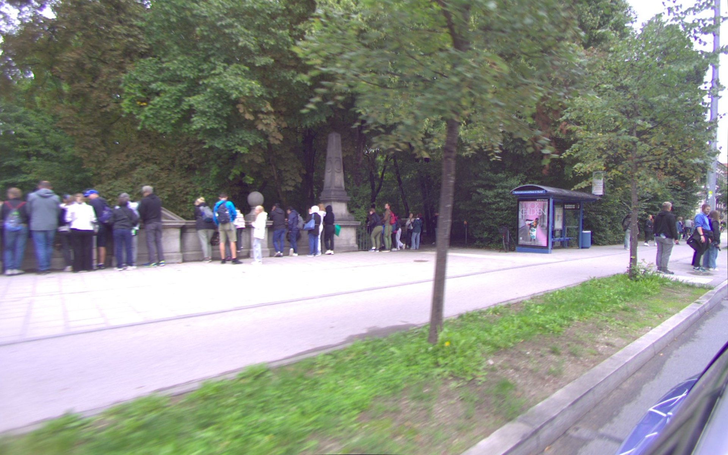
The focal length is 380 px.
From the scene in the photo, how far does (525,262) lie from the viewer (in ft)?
34.2

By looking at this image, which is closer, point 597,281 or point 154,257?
point 597,281

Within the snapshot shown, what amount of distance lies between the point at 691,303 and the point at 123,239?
11.2 meters

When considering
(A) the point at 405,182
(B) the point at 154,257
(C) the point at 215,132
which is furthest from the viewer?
(A) the point at 405,182

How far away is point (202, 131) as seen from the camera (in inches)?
423

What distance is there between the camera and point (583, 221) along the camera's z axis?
21.1 m

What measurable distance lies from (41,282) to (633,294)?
418 inches

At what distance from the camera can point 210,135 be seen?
10.7 metres

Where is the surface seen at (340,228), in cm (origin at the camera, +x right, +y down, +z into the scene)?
(-64, 16, 1306)

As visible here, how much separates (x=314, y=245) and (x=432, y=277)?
5.19 meters

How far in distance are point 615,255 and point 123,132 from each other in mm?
26753

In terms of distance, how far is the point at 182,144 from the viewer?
15856 mm

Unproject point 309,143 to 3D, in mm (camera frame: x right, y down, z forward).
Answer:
(-2227, -3448, 17032)

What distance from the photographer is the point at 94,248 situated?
8620mm

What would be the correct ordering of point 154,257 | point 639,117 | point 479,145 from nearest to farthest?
point 479,145 < point 639,117 < point 154,257

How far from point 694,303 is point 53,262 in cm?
1245

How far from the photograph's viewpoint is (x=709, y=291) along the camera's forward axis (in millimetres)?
7349

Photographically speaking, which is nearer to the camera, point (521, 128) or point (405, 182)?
point (521, 128)

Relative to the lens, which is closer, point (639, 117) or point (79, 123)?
point (639, 117)

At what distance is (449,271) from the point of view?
8.48m

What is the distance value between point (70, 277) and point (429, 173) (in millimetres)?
18362

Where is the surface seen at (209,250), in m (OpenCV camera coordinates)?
(-4.04, 0.71, 10.13)

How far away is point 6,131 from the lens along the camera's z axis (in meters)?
34.2
